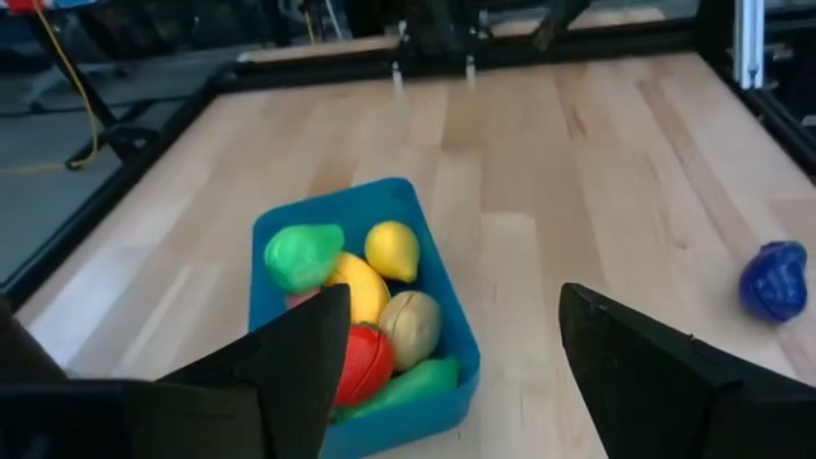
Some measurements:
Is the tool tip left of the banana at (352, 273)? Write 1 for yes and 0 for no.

0

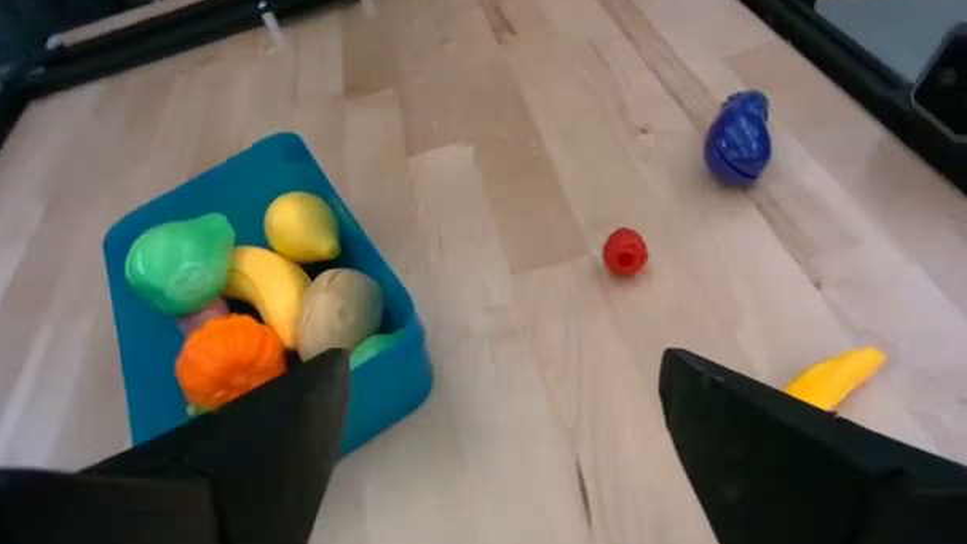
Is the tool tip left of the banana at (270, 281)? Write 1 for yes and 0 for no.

0

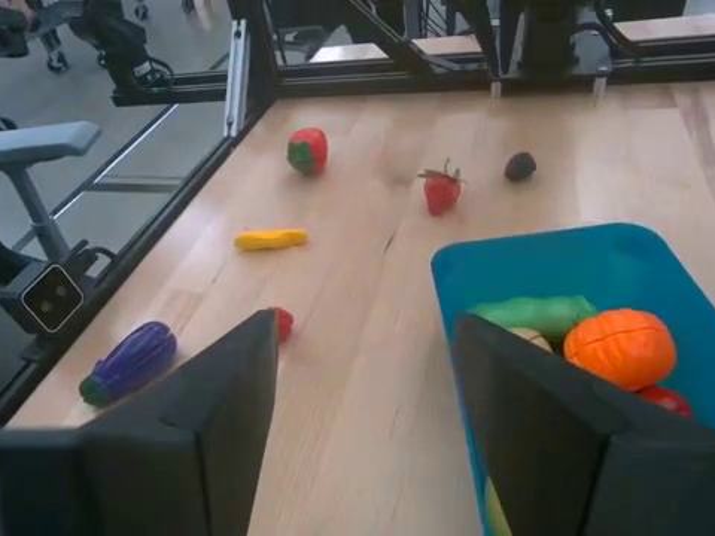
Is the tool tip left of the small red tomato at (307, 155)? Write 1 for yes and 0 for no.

0

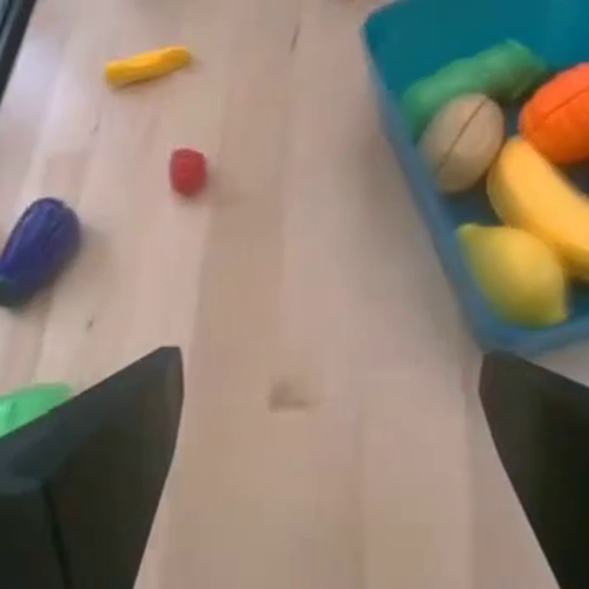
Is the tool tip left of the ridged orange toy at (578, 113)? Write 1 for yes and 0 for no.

1

